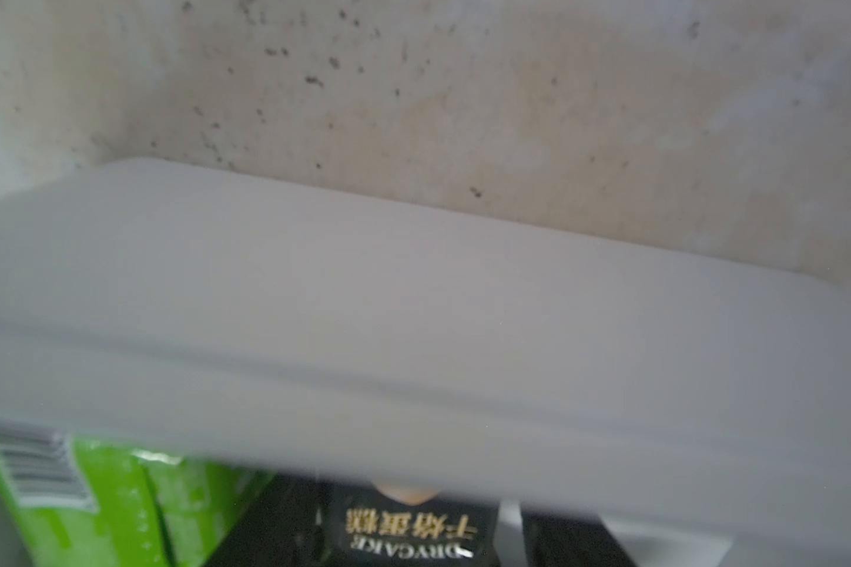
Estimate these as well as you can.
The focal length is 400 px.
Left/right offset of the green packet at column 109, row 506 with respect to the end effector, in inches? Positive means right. -2.3
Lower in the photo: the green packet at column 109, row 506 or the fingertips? the green packet at column 109, row 506
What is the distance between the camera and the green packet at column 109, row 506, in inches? 2.9
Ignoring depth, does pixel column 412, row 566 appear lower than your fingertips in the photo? yes
